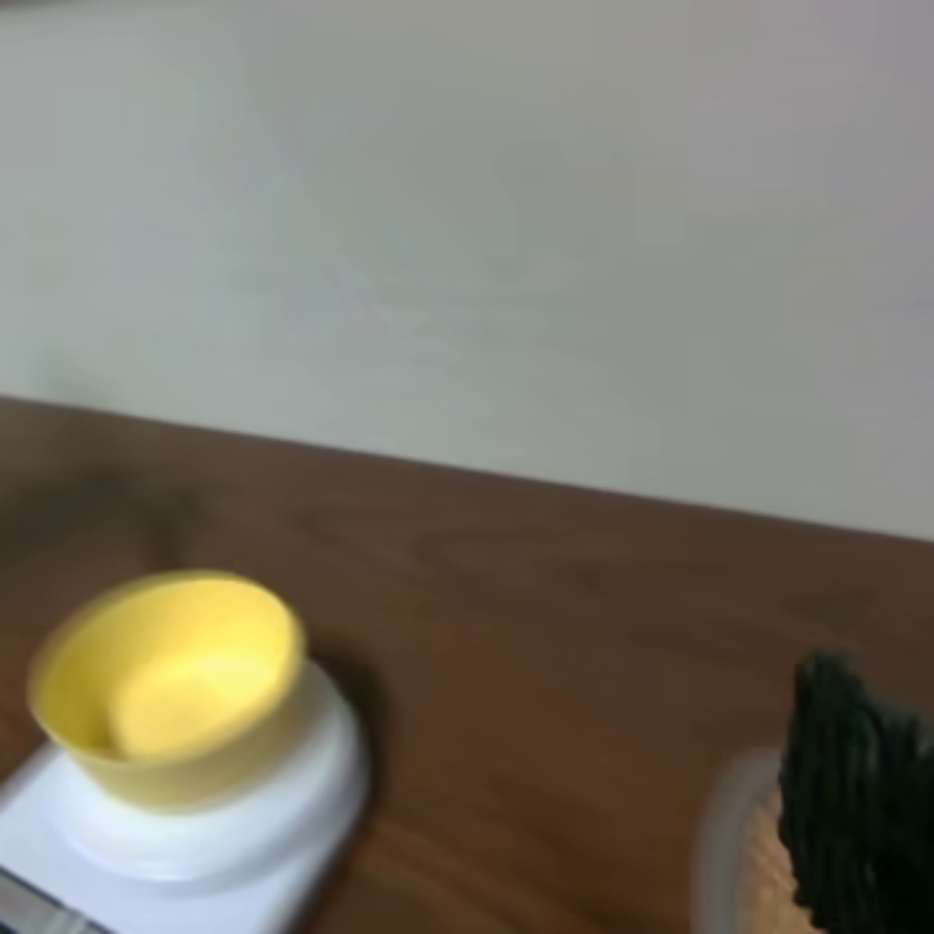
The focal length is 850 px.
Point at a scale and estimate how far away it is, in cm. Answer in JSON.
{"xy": [73, 865], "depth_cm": 36.5}
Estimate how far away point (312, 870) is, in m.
0.347
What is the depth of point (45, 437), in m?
0.805
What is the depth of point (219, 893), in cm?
34.3
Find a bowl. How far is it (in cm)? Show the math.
Position in the image: (164, 675)
Edge pixels: (91, 773), (271, 593)
Size in the image = sqrt((271 - 91)^2 + (773 - 593)^2) = 255 px
Physical size: about 11.8 cm
Distance = focal length * physical size / size in the image = 850 * 11.8 / 255 = 39.3 cm
